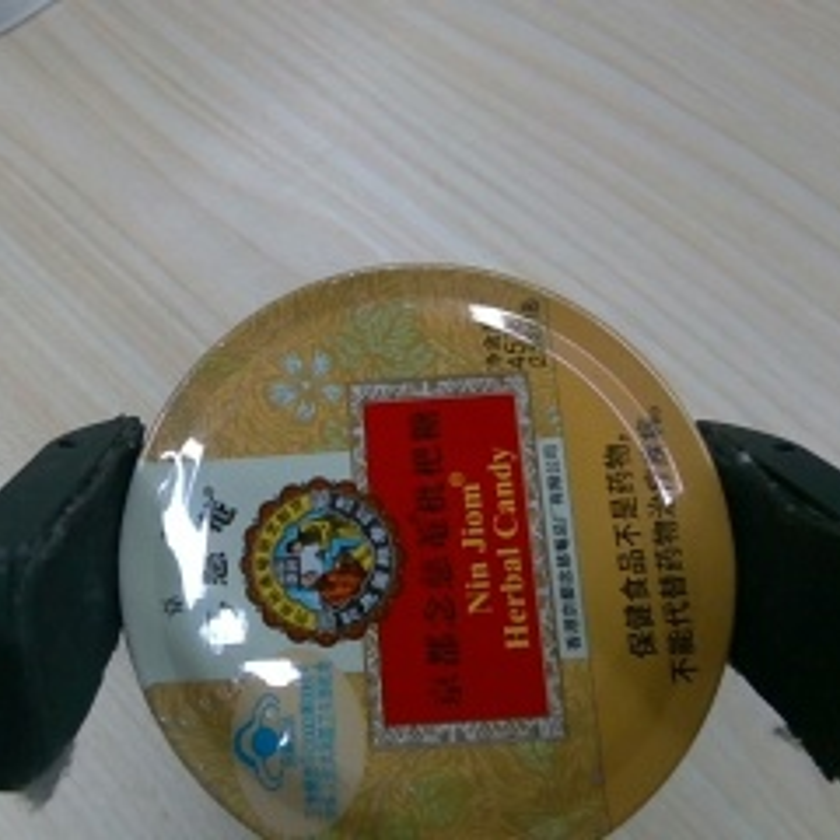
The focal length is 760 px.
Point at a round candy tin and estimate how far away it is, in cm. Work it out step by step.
Pixel: (425, 568)
Edges: (124, 551), (729, 551)
Apparent span = 729 - 124 = 605 px
Actual span ≈ 6.0 cm
Depth = focal length · actual span / apparent span = 760 · 6.0 / 605 = 7.5 cm
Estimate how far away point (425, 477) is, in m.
0.08
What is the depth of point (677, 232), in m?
0.20
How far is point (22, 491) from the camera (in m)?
0.07
